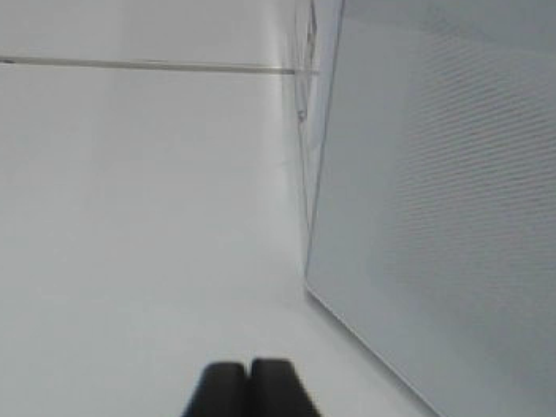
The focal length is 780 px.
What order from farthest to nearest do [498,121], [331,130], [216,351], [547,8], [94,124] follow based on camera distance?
[94,124] → [216,351] → [331,130] → [498,121] → [547,8]

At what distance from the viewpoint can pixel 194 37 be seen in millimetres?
666

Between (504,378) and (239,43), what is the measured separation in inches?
15.87

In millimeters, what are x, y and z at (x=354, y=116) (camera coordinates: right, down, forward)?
(35, -42, 360)

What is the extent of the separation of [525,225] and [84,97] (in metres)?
0.390

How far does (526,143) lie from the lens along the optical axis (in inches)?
11.31

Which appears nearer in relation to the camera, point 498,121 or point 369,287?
point 498,121

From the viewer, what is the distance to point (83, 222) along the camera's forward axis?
495mm

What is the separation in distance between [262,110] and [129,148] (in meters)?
0.108

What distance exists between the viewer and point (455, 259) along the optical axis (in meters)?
0.342

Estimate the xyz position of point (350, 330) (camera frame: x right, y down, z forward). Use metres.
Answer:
(0.040, 0.068, 0.435)

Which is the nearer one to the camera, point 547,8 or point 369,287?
point 547,8

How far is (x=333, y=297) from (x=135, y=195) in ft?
0.527

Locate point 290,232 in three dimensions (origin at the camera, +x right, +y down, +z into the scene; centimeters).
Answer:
(0.8, 1.5, 50.0)

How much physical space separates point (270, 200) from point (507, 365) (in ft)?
0.724

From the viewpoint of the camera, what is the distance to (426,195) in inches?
13.42

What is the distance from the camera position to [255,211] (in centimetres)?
51.2

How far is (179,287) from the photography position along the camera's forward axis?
1.507 feet

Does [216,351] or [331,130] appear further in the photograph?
[216,351]

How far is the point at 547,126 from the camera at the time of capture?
0.278 m

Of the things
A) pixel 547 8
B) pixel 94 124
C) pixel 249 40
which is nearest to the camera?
pixel 547 8

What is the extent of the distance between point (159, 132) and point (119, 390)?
223 millimetres

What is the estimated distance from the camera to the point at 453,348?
366 millimetres
